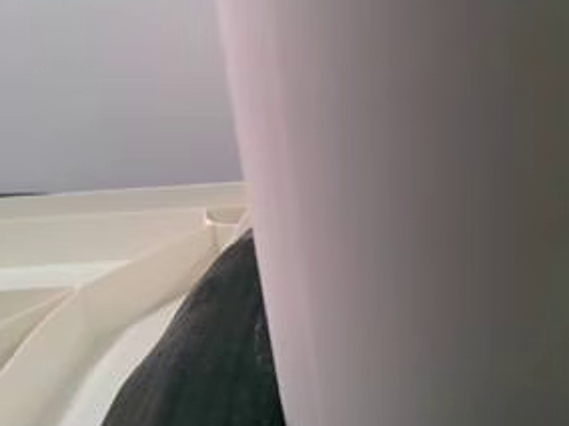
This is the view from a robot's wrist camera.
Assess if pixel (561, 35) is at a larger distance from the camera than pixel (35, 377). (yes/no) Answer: no
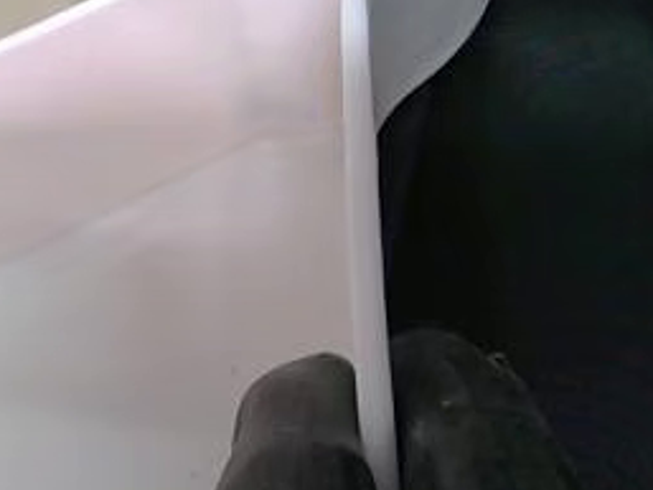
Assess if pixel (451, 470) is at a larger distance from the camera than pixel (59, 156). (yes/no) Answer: no
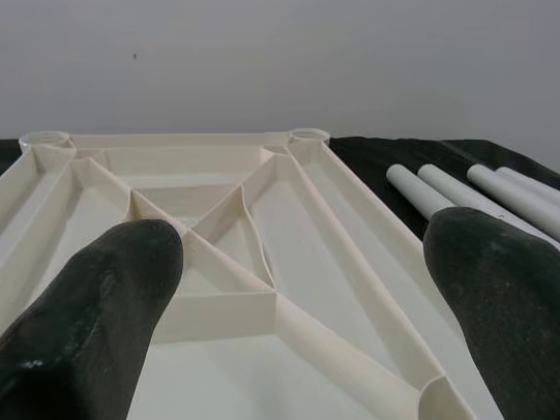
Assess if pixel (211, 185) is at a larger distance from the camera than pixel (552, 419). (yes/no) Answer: yes
